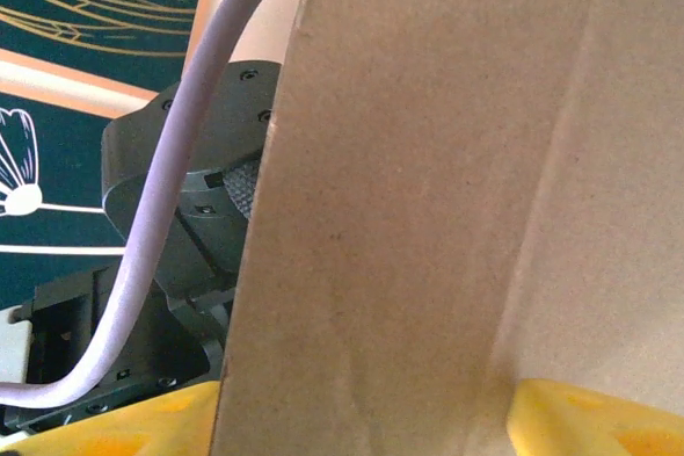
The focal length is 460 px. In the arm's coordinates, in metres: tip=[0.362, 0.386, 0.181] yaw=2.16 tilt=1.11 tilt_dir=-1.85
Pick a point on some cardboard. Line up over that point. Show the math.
Cardboard: at (496, 201)
Going straight down, the gripper lands at: (378, 403)
Gap right in the image ≈ 0.031 m
Gap up in the image ≈ 0.034 m
Image right, in the arm's axes = (cos(yaw), sin(yaw)) = (cos(2.16), sin(2.16)) = (-0.556, 0.831)
Image up, in the arm's axes = (-sin(yaw), cos(yaw)) = (-0.831, -0.556)
Move = gap right × image right + gap up × image up = 0.031 × (-0.556, 0.831) + 0.034 × (-0.831, -0.556) = (-0.045, 0.007) m
Goal = tip + move = (0.362, 0.386) + (-0.045, 0.007) = (0.317, 0.393) m
Distance to move = √((-0.045)² + 0.007²) = 0.046 m
Lined up before the move (within 0.02 m)? 0.046 ≥ 0.02, so no
